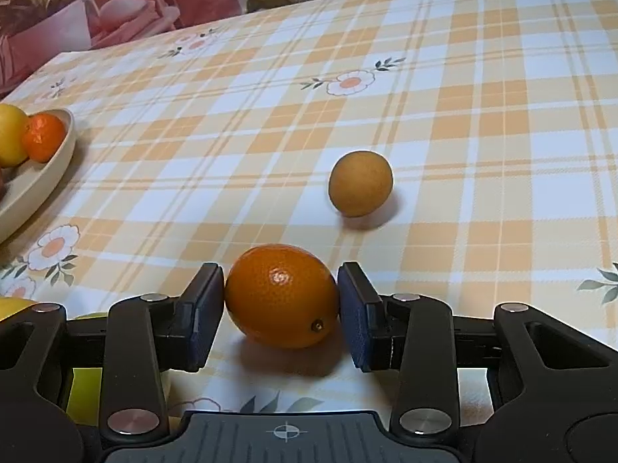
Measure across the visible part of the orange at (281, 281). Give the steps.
Real size: about 3.1 cm
Edge pixels: (281, 244), (281, 349)
Apparent size = 349 - 244 = 105 px
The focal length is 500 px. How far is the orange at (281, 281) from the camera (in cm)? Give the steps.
Depth = focal length * real size / apparent size = 500 * 3.1 / 105 = 14.8 cm
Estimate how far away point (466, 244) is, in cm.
17.6
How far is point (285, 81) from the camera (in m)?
0.347
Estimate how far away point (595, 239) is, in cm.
15.2
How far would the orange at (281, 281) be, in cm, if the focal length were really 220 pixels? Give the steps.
Depth = focal length * real size / apparent size = 220 * 3.1 / 105 = 6.5 cm
